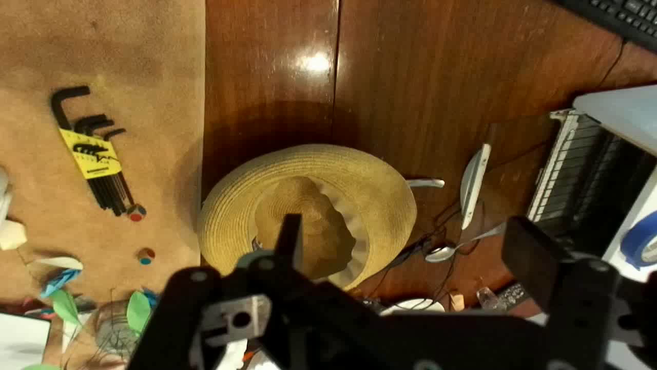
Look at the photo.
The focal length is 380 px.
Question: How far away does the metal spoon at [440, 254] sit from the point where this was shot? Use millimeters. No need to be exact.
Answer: 817 millimeters

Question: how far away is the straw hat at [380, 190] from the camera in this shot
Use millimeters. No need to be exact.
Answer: 537 millimeters

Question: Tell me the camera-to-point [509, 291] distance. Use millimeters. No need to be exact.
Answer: 968 millimeters

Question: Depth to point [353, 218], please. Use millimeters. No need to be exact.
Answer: 553 millimeters

